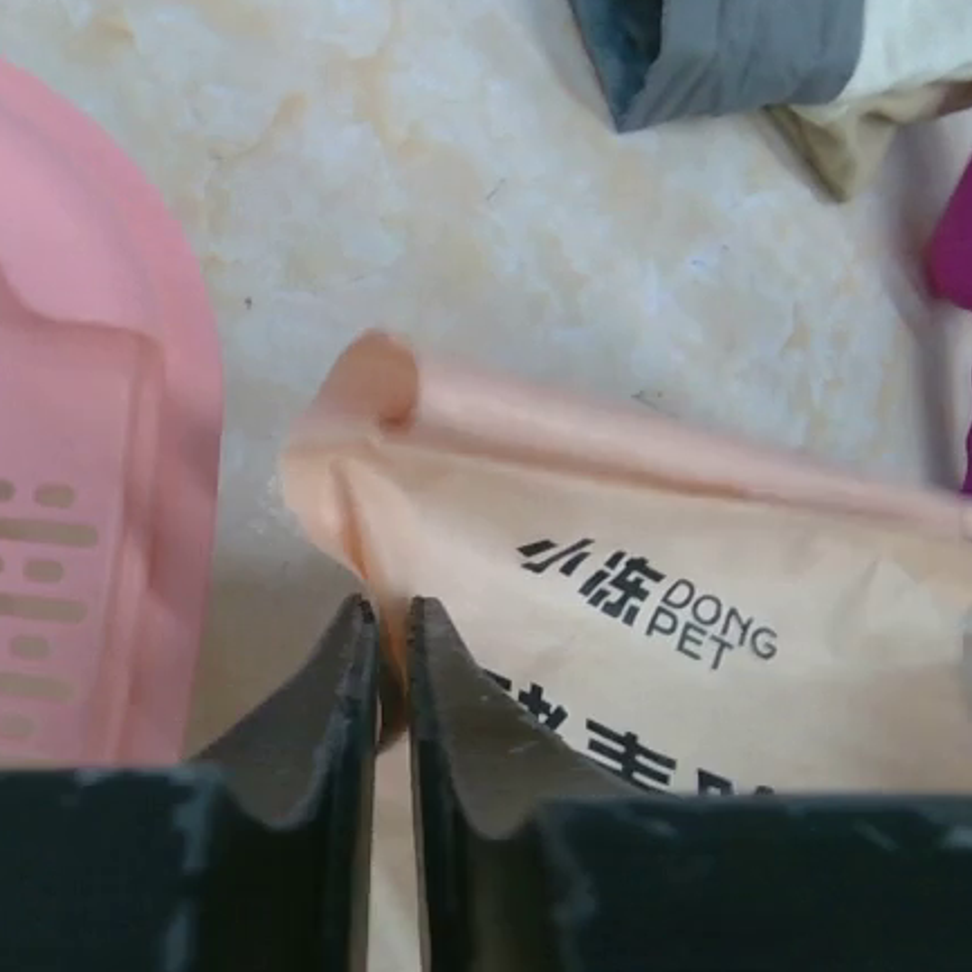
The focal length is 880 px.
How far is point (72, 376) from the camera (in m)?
0.15
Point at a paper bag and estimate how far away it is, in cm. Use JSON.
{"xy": [542, 539], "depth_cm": 18.0}
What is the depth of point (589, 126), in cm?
33.2
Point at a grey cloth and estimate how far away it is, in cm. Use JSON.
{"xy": [685, 41], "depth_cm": 30.2}
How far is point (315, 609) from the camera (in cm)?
26.6
